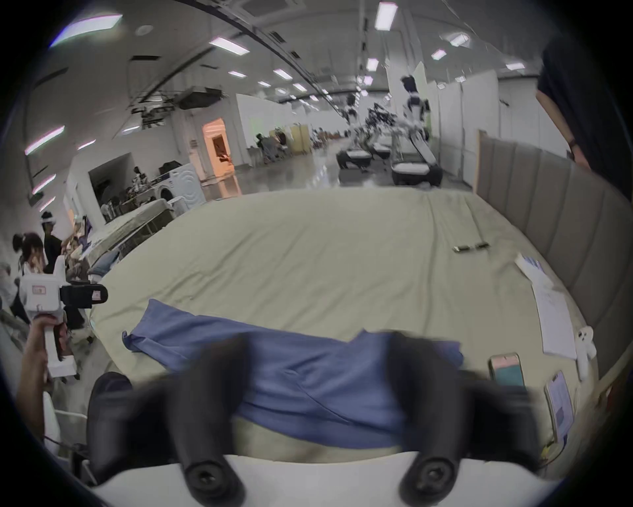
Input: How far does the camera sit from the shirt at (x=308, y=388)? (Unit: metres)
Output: The z-distance from the camera to the shirt at (x=308, y=388) is 0.22 m.
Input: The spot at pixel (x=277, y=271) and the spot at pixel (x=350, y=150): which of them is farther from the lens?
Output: Of the spot at pixel (x=277, y=271) and the spot at pixel (x=350, y=150), the one sitting further away is the spot at pixel (x=350, y=150).
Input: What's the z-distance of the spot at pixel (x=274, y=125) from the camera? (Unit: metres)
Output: Relative to the camera, the spot at pixel (x=274, y=125) sits at a depth of 7.03 m.
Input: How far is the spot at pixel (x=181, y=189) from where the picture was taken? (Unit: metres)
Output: Seen from the camera, the spot at pixel (x=181, y=189) lies at a depth of 2.24 m.
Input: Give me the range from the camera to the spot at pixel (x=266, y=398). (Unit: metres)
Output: The estimated depth of the spot at pixel (x=266, y=398) from the camera is 0.21 m.
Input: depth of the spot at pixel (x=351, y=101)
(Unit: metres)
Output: The spot at pixel (x=351, y=101) has a depth from the camera of 2.88 m.
